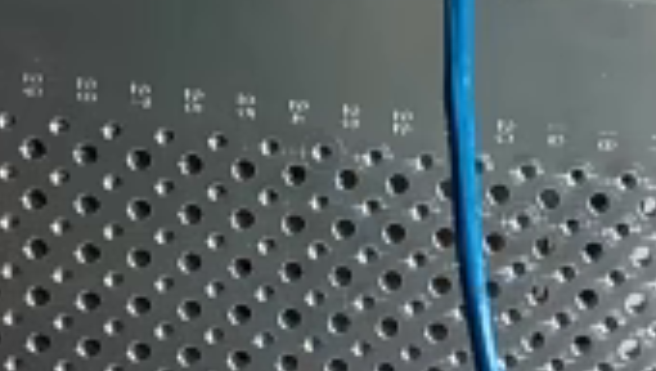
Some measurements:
What's the distance to pixel column 356, row 28 from the camera position? Say it as you would aloud.
Answer:
eighteen inches
Range to pixel column 503, row 299? Say it as you would aloud.
Answer:
eighteen inches
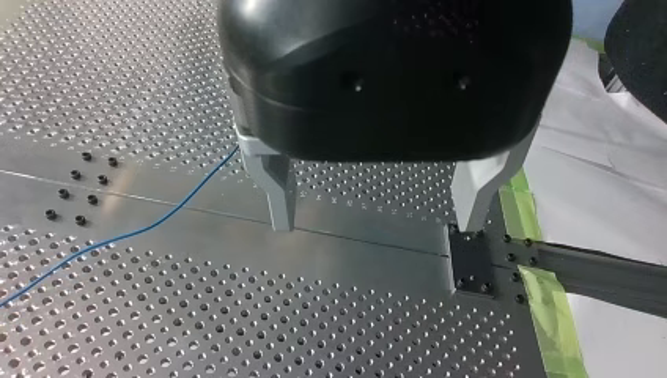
What's the distance to pixel column 13, row 68 from the camera position? Say it as you would aloud.
Answer:
twenty-five inches
Range to pixel column 567, row 235? Say it as you would aloud.
Answer:
twenty-six inches
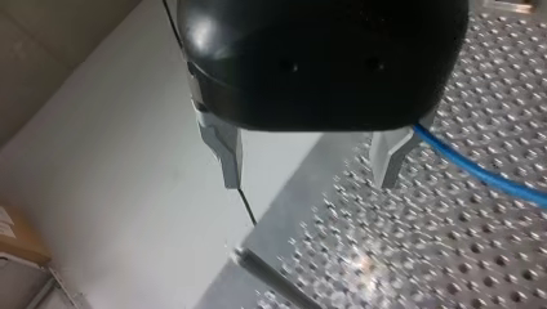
What's the distance to pixel column 76, row 59 from the camera position? Say it as you would aloud.
Answer:
eighty-five inches
Range to pixel column 130, row 32? Say it as you would aloud.
Answer:
eighty-four inches
